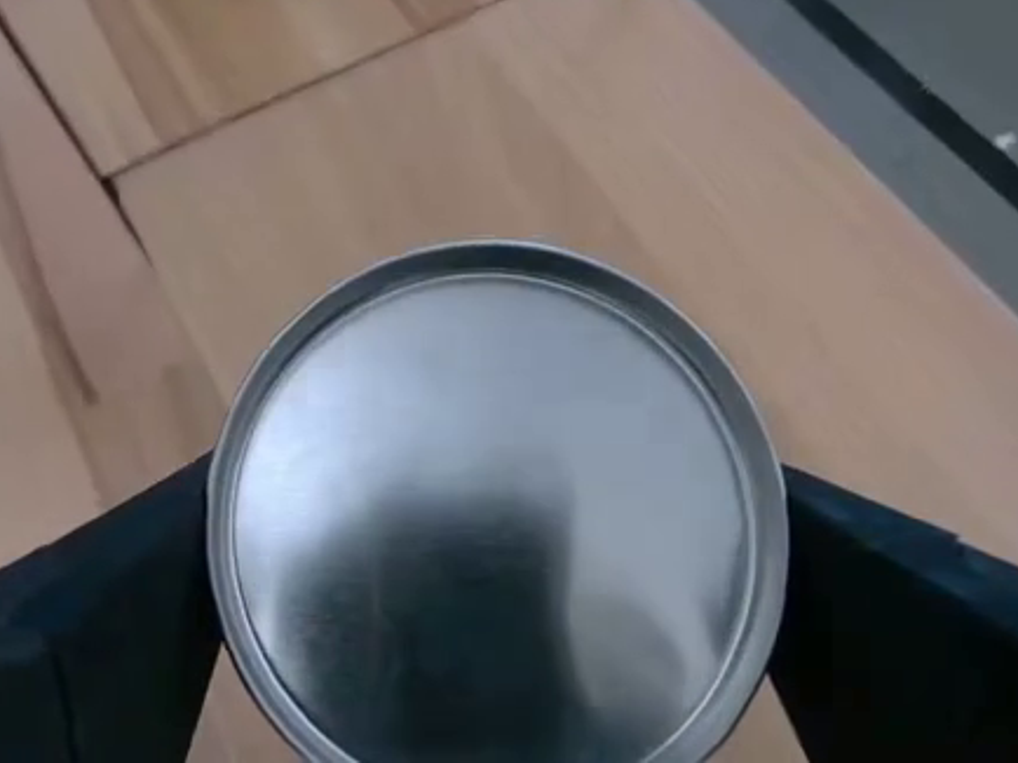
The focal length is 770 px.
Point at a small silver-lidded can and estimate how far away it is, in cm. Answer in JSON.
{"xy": [496, 529], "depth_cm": 8.9}
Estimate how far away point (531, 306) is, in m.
0.098
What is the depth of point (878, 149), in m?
1.321
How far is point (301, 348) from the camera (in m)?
0.098
